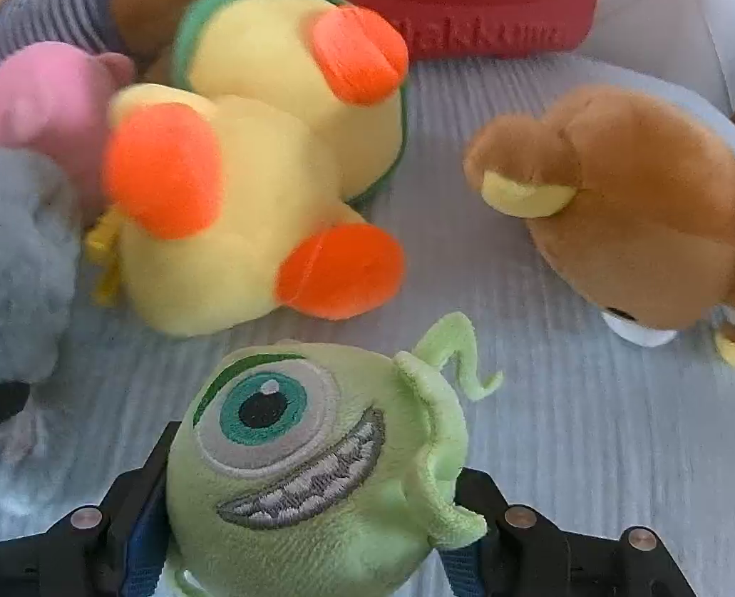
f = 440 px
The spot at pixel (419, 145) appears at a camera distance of 30.7 cm.
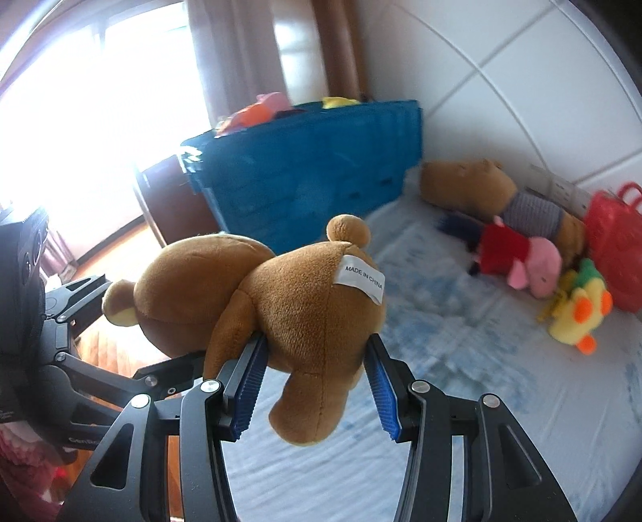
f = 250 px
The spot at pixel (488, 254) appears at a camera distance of 40.5 cm.
